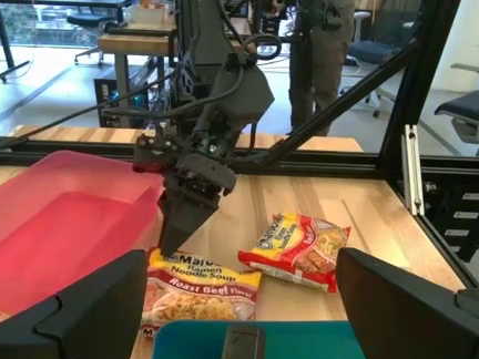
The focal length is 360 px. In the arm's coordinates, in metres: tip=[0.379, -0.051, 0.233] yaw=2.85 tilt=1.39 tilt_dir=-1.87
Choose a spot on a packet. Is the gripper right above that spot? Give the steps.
Packet: pixel (196, 286)
Going straight down, the gripper lands: below the picture
Error right in the picture ≈ -0.025 m
Error up in the picture ≈ 0.188 m
Picture right, in the arm's axes = (cos(yaw), sin(yaw)) = (cos(2.85), sin(2.85)) = (-0.958, 0.287)
Picture up, in the arm's axes = (-sin(yaw), cos(yaw)) = (-0.287, -0.958)
Move = error right * picture right + error up * picture up = -0.025 * (-0.958, 0.287) + 0.188 * (-0.287, -0.958) = (-0.030, -0.187) m
New position = tip + move = (0.379, -0.051) + (-0.030, -0.187) = (0.349, -0.238) m
Length of the move = sqrt((-0.030)^2 + (-0.187)^2) = 0.189 m
Lined up (within 0.02 m)? 0.189 >= 0.02, so no
